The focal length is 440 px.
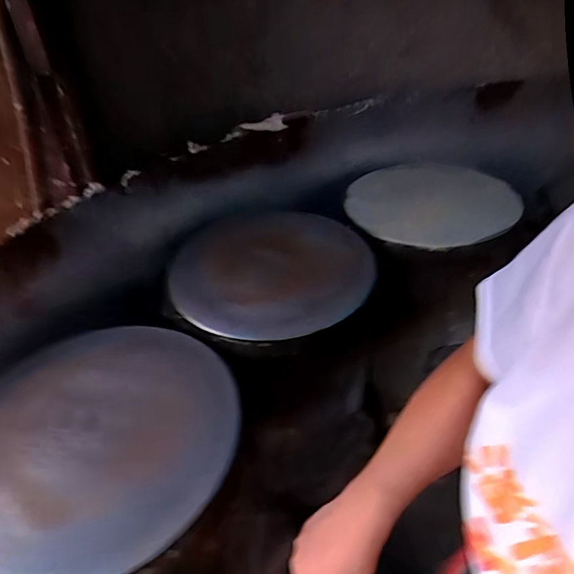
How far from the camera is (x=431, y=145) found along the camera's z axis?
48.61 inches

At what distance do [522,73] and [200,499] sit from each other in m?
1.334

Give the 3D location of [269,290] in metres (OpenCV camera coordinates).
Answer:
(-0.029, 0.006, 0.751)

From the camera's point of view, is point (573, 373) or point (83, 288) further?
point (83, 288)

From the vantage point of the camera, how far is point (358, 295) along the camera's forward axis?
0.745m

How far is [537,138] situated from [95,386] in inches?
50.18

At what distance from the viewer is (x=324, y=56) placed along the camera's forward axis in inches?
44.66

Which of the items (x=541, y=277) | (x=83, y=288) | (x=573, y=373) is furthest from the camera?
(x=83, y=288)

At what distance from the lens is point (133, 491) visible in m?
0.507

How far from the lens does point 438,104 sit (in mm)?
1211

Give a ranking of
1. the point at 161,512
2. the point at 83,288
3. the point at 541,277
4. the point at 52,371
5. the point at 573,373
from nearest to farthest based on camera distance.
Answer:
the point at 573,373 → the point at 541,277 → the point at 161,512 → the point at 52,371 → the point at 83,288

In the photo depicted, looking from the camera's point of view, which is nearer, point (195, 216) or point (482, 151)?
point (195, 216)

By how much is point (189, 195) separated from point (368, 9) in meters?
0.645

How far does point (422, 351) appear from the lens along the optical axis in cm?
105.1

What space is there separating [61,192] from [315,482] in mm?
885

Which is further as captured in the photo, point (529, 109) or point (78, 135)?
point (529, 109)

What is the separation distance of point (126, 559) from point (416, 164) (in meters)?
1.107

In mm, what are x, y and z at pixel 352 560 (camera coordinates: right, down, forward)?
(58, 240, 388)

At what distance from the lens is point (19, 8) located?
77.0 centimetres

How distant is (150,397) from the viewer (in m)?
0.608

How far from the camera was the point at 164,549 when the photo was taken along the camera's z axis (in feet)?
1.501

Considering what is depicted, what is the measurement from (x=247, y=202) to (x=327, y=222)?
0.211 metres

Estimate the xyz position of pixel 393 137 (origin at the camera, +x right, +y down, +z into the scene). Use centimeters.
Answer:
(28.6, -40.1, 118.6)
